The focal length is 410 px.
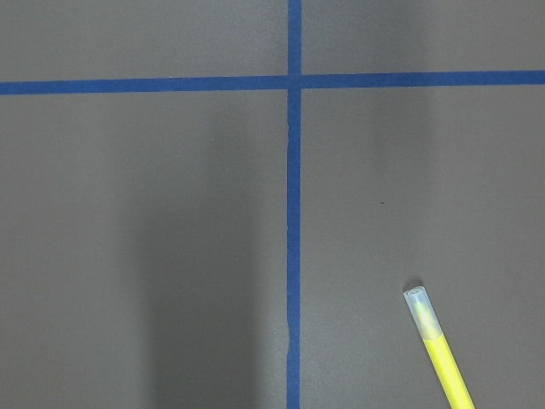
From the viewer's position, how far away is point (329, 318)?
1.015 feet

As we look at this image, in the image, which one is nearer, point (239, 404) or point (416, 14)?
point (416, 14)

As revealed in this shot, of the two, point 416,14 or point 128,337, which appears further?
point 128,337

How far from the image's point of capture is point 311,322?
311 mm

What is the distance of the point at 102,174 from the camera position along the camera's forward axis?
319 mm

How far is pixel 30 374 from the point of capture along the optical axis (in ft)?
1.085

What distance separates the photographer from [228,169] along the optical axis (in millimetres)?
311

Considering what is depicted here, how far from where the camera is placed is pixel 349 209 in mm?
305

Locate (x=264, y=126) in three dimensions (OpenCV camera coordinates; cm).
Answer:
(-0.6, -5.9, 30.7)

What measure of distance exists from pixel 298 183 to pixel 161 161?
107 mm

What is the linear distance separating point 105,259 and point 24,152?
106 mm

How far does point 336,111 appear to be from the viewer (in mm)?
303

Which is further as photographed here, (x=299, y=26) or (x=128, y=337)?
(x=128, y=337)

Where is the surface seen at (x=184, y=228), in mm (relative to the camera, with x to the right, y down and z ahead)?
(-68, 18, 315)

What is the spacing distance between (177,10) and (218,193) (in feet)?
0.464

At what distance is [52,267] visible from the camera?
325 mm

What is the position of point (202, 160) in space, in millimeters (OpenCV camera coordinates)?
(-53, -34, 312)

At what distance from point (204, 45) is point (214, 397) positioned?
0.271 meters

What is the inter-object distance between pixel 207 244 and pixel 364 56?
7.23 inches

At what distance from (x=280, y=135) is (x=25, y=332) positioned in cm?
25.9

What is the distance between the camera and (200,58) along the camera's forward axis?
30.9 cm
